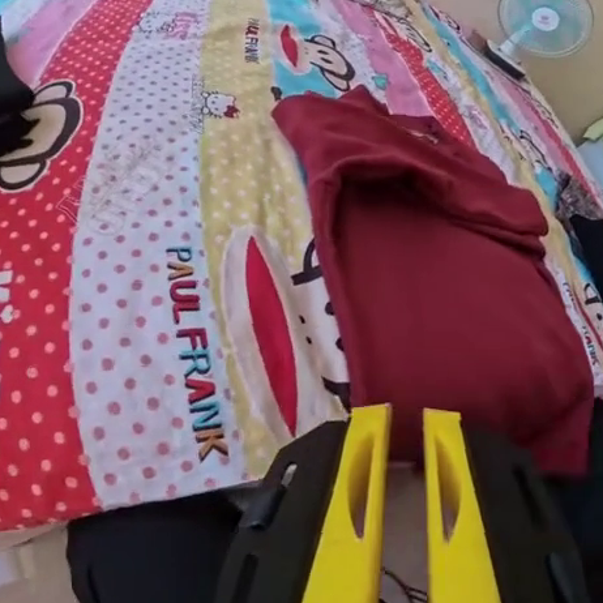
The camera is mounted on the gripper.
- How far is point (542,279) away from point (492,419), in mm?
- 323 millimetres
- What's the depth of point (546,131) in this frame, in mm?
- 1123 millimetres
- Of point (354,294) and point (542,279), which sits deeper in the scene?
- point (542,279)
- What is the Euclidean distance between point (452,264) and point (97,323), in mm?
- 413 millimetres
- Which is nearer in depth, point (492,419) or point (97,323)?
- point (97,323)
- Order point (595,214) and point (452,264) by distance to the camera: which is closest?
- point (452,264)
